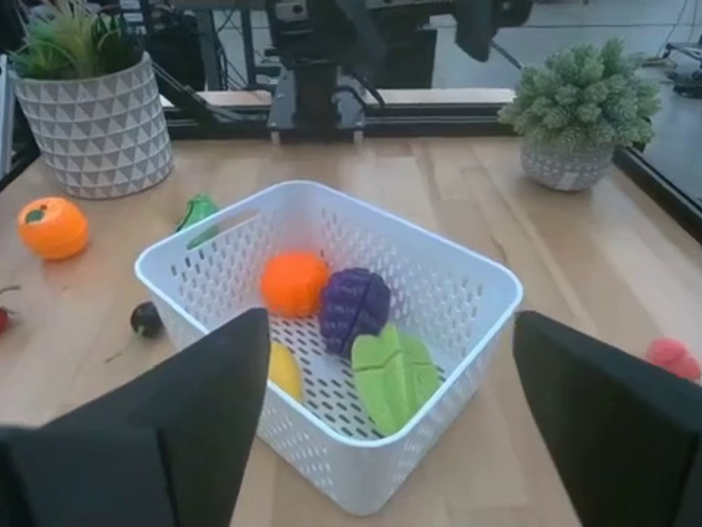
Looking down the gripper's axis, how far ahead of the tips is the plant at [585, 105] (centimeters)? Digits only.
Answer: 38.0
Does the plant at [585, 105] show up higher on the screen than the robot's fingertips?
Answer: yes
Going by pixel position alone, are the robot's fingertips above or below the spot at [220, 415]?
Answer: above
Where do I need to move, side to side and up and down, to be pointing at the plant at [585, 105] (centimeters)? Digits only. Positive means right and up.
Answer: [+21.7, +3.7]
